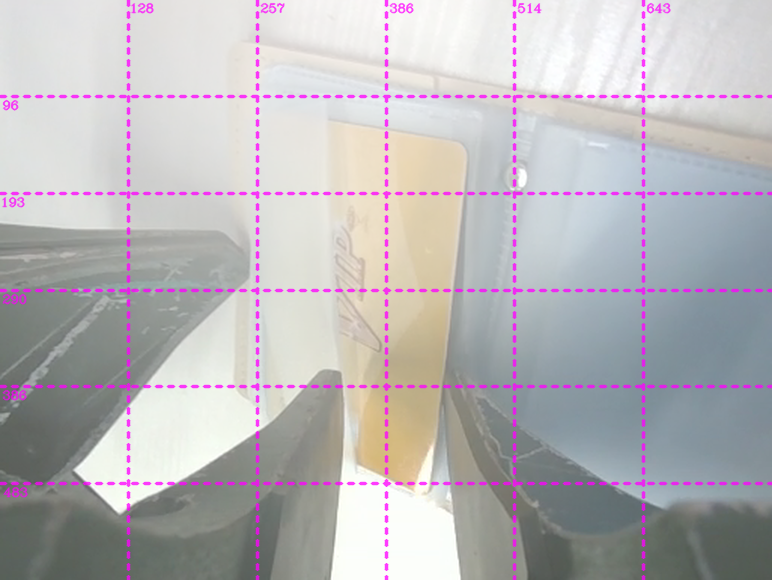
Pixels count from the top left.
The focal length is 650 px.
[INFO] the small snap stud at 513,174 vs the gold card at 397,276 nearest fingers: the gold card
